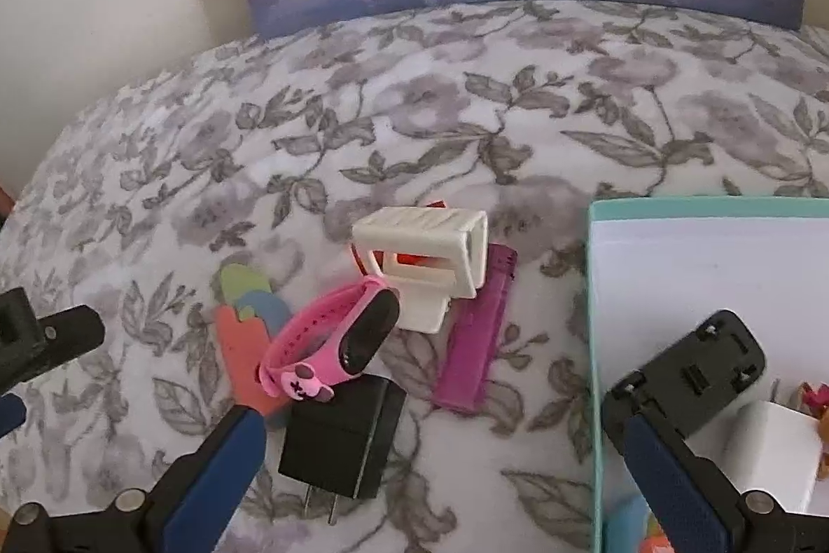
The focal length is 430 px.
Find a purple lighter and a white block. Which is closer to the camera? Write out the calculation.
Purple lighter: at (479, 328), depth ~ 18.9 cm
White block: at (776, 454), depth ~ 11.5 cm
Comparison: 11.5 < 18.9
Closer: white block
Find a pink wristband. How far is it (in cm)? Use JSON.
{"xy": [334, 343], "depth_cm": 15.5}
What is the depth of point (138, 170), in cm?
34.5
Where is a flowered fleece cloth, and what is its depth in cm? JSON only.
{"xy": [363, 125], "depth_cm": 28.3}
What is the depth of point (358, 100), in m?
0.302
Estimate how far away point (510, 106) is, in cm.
26.5
